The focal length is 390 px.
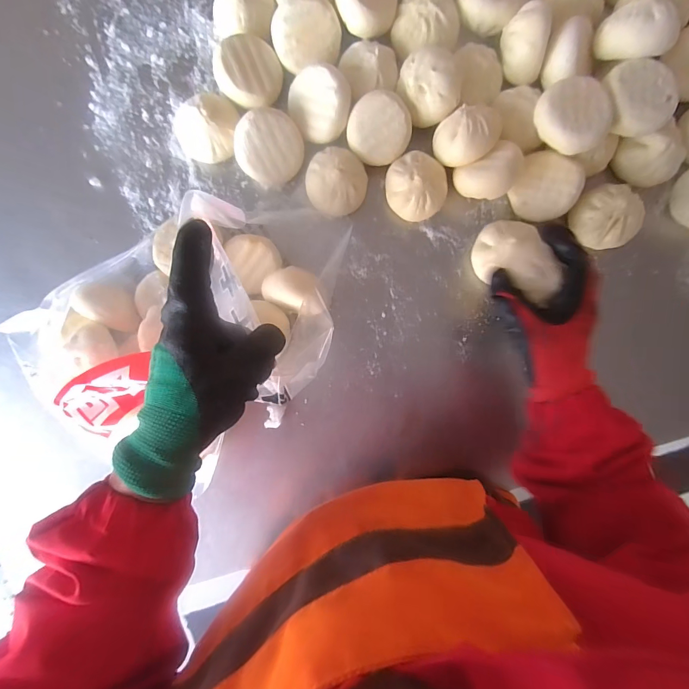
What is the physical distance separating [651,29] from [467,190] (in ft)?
0.70

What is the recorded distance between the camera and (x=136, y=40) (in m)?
0.48

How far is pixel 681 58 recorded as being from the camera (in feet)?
1.37

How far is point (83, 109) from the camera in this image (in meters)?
0.48

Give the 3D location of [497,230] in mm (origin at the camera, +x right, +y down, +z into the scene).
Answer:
(176, -131, 448)

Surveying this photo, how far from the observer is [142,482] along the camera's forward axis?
0.24 metres

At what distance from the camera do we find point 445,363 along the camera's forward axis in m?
0.49

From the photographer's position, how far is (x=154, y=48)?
0.48 m

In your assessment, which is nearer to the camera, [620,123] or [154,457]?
[154,457]

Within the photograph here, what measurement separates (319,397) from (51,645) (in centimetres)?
32.9

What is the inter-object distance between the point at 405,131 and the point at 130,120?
34.1 cm

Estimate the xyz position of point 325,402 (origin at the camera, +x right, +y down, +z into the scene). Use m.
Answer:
(-0.025, 0.075, 0.505)

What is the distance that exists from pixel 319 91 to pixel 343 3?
10.1cm

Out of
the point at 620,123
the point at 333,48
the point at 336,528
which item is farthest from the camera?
the point at 333,48

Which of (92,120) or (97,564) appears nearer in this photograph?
(97,564)

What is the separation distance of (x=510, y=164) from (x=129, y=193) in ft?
1.49

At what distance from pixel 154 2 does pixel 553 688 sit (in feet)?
2.30

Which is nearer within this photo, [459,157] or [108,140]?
[459,157]

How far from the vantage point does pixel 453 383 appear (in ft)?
1.61

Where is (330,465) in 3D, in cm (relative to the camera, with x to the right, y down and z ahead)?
(-1.8, 15.9, 51.1)

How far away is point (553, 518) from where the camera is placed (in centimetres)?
32.9

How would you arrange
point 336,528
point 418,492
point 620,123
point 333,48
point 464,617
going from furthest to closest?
1. point 333,48
2. point 620,123
3. point 418,492
4. point 336,528
5. point 464,617

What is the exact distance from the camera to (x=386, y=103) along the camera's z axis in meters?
0.42
